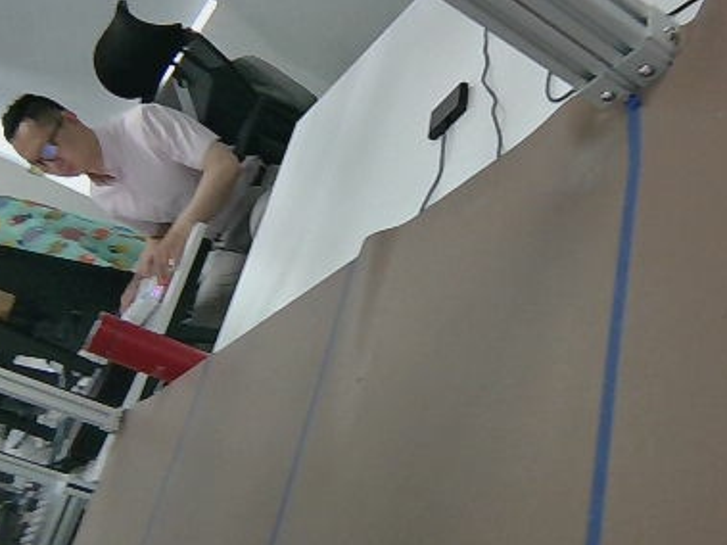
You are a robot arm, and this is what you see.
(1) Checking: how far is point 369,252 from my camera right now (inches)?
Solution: 27.6 in.
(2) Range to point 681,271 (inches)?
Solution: 16.1 in.
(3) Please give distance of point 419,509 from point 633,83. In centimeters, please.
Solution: 27.6 cm.
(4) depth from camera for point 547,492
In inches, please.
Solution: 16.5 in.
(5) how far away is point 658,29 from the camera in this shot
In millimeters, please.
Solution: 487 mm.
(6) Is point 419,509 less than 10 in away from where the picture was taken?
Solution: No.
